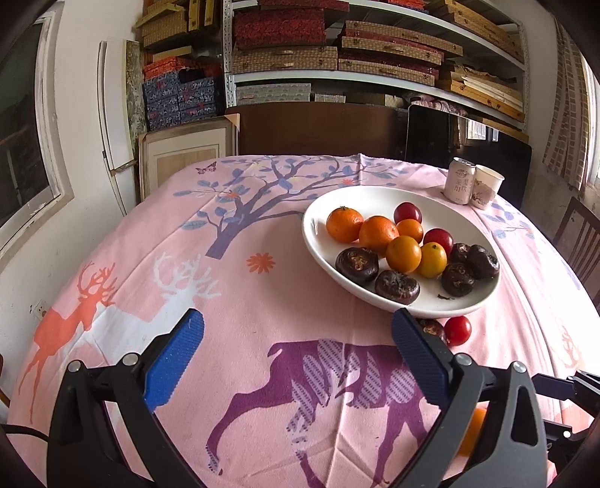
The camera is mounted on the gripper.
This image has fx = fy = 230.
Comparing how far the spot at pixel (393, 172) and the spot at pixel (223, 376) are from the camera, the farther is the spot at pixel (393, 172).
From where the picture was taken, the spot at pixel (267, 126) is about 1063mm away.
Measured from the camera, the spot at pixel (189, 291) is 221mm away.
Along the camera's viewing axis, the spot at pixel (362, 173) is 485mm out.
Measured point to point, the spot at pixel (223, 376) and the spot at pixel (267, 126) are 1162mm apart.
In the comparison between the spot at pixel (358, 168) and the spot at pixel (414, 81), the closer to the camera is the spot at pixel (358, 168).
